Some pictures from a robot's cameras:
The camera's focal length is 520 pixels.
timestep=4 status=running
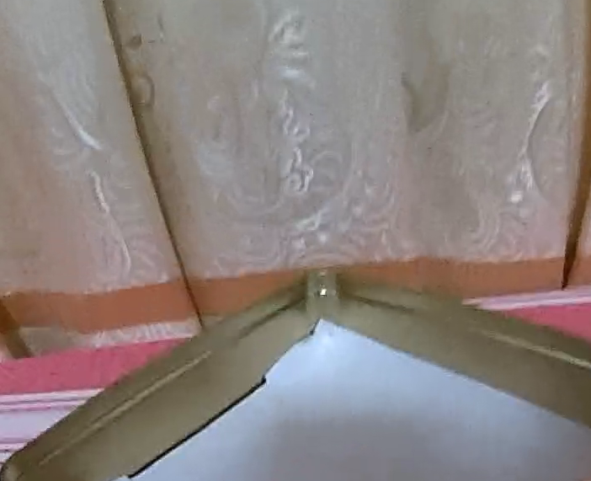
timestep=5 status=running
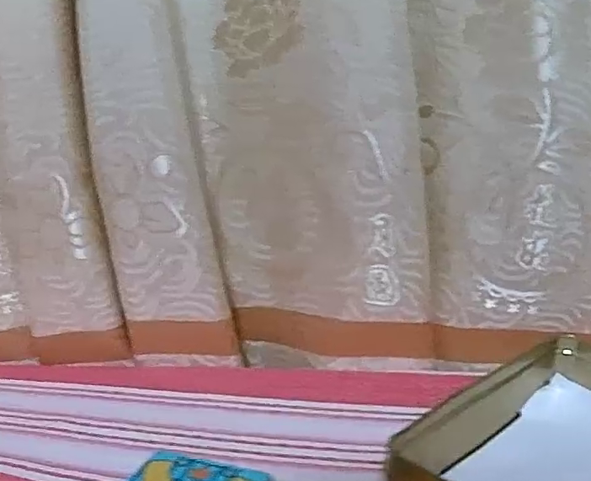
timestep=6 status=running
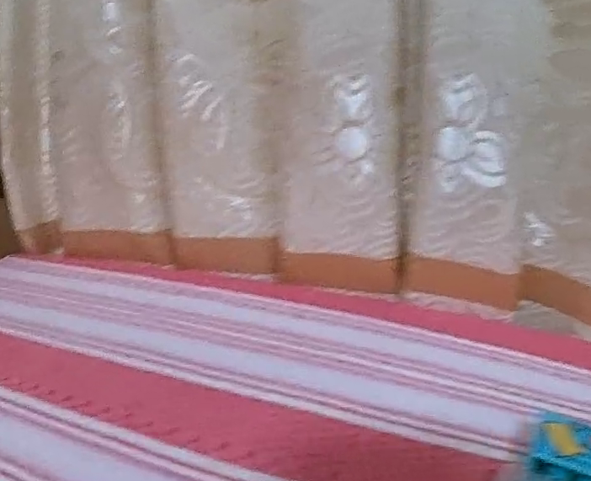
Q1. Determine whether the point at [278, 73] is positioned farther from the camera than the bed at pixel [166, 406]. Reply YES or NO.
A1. YES

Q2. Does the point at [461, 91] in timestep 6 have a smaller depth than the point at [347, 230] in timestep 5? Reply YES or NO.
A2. YES

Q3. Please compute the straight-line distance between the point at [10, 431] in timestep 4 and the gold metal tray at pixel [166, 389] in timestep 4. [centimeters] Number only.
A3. 12.5

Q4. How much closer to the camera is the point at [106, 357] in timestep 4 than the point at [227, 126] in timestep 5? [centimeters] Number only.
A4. 6.7

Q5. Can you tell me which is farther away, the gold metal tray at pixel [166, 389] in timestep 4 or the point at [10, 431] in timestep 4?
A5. point at [10, 431] in timestep 4

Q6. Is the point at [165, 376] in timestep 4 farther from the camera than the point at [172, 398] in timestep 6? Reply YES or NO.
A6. NO

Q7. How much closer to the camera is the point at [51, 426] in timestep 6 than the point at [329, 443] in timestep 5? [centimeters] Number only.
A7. 5.6

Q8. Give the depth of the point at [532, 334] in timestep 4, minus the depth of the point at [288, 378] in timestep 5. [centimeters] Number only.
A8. -16.4

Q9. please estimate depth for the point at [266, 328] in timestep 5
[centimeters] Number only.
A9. 41.6

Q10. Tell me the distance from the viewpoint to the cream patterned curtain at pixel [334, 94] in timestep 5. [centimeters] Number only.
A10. 33.9

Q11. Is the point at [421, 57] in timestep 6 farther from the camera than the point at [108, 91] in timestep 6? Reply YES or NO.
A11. NO

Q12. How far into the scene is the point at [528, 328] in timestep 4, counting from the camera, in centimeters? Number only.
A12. 21.3

